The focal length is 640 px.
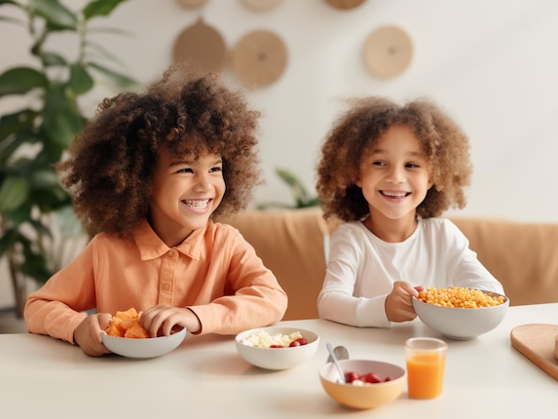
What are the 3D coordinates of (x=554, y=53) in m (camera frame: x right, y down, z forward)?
(1.62, -0.92, 3.75)

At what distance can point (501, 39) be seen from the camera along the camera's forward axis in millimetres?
3702

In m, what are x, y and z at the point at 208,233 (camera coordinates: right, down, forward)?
(-0.17, 0.06, 1.55)

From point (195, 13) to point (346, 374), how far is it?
2760 millimetres

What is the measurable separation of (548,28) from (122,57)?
2.44 meters

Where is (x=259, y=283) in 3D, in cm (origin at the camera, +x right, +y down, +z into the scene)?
(-4, 17, 147)

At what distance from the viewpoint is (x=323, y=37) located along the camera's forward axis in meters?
3.52

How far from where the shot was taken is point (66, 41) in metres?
3.28

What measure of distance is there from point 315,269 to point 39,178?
1.31 meters

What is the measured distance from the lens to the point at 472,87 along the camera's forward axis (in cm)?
370

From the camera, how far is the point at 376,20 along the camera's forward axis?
3566 millimetres

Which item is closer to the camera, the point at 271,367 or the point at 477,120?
the point at 271,367

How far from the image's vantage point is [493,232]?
2.15 meters

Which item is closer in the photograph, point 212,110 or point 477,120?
point 212,110

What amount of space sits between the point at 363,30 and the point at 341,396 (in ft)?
9.63

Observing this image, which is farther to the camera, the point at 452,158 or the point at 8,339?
the point at 452,158

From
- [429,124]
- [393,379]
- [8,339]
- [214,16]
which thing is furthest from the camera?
[214,16]

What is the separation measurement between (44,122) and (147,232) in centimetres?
136

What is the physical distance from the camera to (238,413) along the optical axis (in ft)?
3.14

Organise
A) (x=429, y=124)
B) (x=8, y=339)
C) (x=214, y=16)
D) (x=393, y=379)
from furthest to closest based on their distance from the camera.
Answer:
1. (x=214, y=16)
2. (x=429, y=124)
3. (x=8, y=339)
4. (x=393, y=379)

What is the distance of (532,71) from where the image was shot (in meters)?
3.74

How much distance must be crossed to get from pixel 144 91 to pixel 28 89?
4.65ft

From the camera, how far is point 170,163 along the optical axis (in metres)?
1.43
